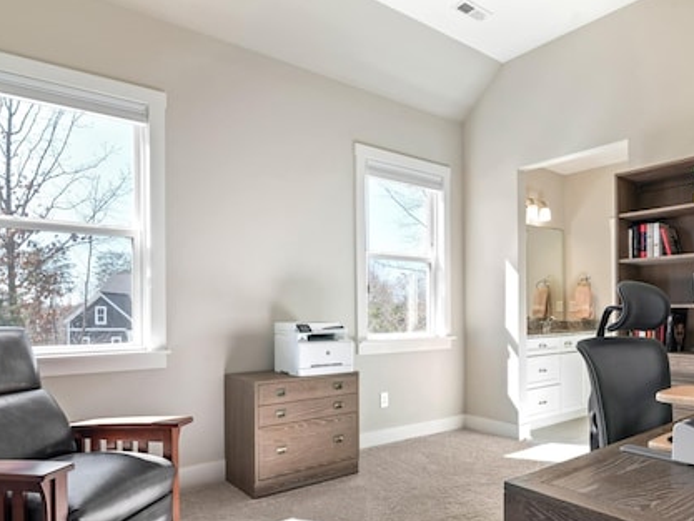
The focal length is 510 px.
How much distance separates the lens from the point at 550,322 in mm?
5021

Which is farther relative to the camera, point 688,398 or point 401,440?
point 401,440

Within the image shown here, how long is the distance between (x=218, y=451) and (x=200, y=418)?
0.26 m

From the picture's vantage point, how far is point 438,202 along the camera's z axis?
4.62m

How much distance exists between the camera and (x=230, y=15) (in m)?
3.39

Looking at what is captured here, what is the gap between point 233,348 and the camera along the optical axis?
3380mm

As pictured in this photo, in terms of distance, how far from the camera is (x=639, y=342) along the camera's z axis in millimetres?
1761

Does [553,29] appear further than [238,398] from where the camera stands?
Yes

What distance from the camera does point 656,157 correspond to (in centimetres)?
339

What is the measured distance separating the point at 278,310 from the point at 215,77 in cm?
159

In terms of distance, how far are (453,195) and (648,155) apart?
65.1 inches

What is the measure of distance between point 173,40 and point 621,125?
3.07 metres

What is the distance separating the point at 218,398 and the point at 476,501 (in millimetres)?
1719

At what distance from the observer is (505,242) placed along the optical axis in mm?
4320

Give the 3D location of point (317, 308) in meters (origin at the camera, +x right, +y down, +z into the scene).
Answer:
(-0.21, 0.37, 3.77)

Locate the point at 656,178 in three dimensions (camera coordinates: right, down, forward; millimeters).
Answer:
(2117, -551, 3377)

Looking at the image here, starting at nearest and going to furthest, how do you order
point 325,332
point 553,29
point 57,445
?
1. point 57,445
2. point 325,332
3. point 553,29

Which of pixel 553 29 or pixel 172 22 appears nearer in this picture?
pixel 172 22

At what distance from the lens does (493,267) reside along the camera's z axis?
440 centimetres

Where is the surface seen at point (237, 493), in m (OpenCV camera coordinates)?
(-0.65, 1.41, 2.99)

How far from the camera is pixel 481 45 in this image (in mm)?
4197

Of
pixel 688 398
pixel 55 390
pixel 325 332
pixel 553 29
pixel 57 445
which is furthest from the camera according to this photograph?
pixel 553 29

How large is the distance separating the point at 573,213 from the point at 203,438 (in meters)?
4.71
